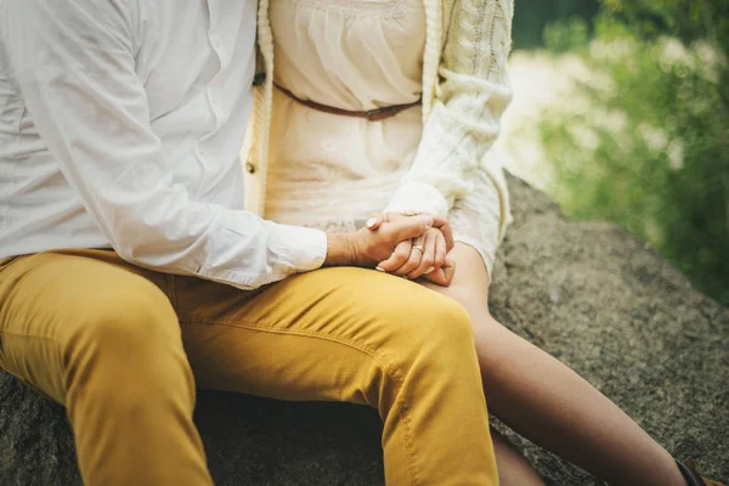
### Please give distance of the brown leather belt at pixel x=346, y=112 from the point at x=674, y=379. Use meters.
0.65 m.

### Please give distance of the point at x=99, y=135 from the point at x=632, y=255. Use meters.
1.09 m.

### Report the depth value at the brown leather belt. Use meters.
1.41 m.

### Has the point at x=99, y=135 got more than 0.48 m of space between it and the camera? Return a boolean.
True

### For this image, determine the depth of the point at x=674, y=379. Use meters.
1.59 m.

